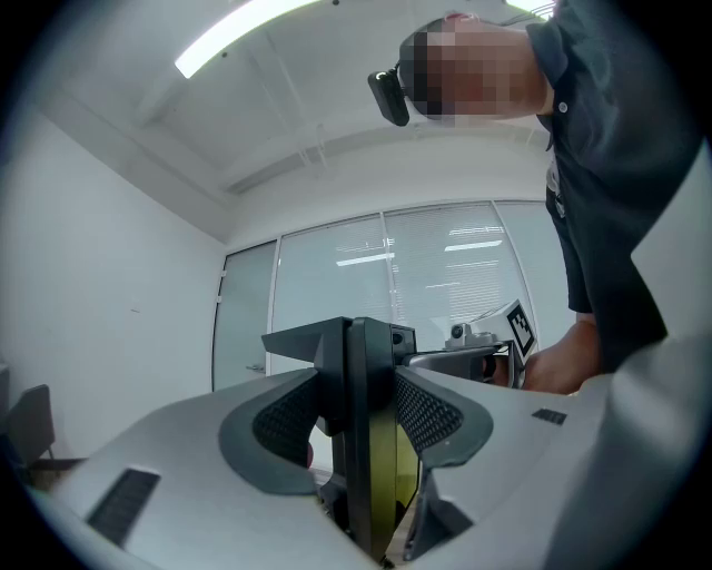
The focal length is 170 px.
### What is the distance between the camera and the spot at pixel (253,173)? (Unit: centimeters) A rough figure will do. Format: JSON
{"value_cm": 181}

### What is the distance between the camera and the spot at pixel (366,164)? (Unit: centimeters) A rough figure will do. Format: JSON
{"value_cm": 172}

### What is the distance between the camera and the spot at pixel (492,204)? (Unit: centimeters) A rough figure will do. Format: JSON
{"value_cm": 120}

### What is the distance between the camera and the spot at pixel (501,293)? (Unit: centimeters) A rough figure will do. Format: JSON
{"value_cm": 100}

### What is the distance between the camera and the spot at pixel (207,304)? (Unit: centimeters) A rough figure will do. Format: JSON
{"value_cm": 159}

